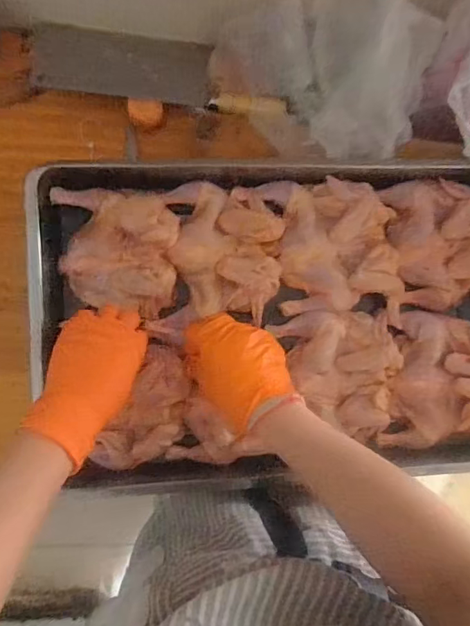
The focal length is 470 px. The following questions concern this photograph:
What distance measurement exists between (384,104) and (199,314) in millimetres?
328

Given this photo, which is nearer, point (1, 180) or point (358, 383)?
point (358, 383)

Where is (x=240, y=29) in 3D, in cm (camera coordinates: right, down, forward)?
(0.7, -36.9, 63.3)

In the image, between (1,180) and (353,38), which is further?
(1,180)

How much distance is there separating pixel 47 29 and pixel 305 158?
0.39m

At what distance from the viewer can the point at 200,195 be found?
22.97 inches

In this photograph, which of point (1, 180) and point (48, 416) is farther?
point (1, 180)

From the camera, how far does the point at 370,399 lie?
0.58m

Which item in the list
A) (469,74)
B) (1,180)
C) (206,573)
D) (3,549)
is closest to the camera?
(3,549)

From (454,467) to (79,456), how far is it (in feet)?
1.49

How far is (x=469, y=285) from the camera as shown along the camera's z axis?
622 mm

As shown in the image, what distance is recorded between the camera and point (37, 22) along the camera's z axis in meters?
0.65

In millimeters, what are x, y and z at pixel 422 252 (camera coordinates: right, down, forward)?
(238, -77, 598)

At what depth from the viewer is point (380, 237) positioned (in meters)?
0.60

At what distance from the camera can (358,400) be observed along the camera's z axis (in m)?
0.59

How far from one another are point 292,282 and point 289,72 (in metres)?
0.29

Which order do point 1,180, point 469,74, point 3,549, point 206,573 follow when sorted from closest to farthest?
point 3,549 < point 206,573 < point 469,74 < point 1,180

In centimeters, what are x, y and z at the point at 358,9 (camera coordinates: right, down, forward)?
(14.3, -34.9, 55.8)

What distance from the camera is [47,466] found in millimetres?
387

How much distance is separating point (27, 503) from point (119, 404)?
12.5 centimetres

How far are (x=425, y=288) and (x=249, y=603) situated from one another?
0.43 meters

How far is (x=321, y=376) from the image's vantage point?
58.9cm

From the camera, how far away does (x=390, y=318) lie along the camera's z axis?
598 mm
